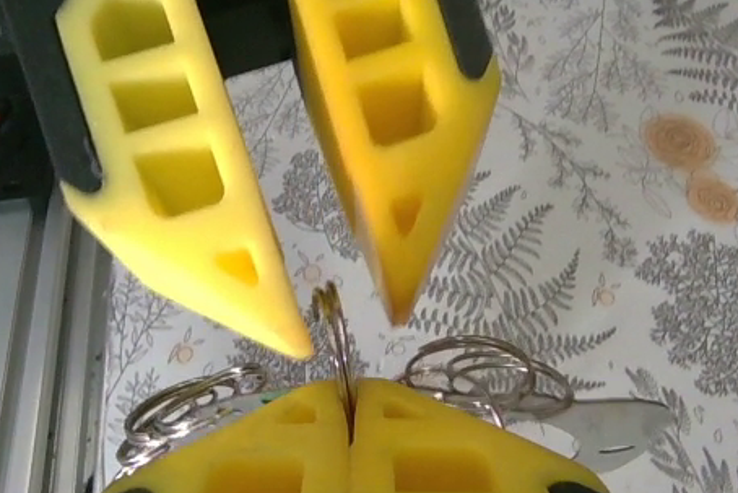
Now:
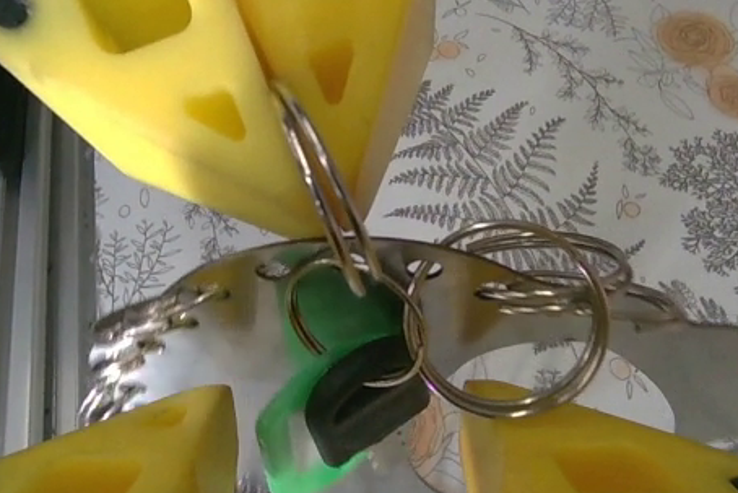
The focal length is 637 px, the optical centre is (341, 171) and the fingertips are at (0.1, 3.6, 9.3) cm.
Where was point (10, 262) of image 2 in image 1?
[30, 290]
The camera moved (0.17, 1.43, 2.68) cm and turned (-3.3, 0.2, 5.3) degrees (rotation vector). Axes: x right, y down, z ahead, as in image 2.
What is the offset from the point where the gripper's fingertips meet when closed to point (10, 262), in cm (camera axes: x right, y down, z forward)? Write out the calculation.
Same point in image 1: (30, 290)
Lens distortion: small
Without the rotation = (30, 290) rotated by (3.3, -0.2, -5.3) degrees = (41, 281)
Shift in x = 41 - 10 = 31 px
Pixels from centre = 41 - 341 = -300 px
Depth = (focal length * move right - pixels from centre * move ahead) / shift = (637 * 0.17 - (-300) * 2.68) / 31 = (108.29 - (-804)) / 31 = 912.29 / 31 = 29.4 cm
Right of the camera = (x - centre x) * depth / focal length = (10 - 341) * 29.4 / 637 = -15.3 cm
Down from the camera = (y - centre y) * depth / focal length = (262 - 171) * 29.4 / 637 = 4.2 cm
From the fingertips = (right, down, depth) - fingertips = (-15.3, 4.2, 29.4) - (0.1, 3.6, 9.3) = (-15.4, 0.6, 20.1) cm
Is that point where the fingertips would close? no
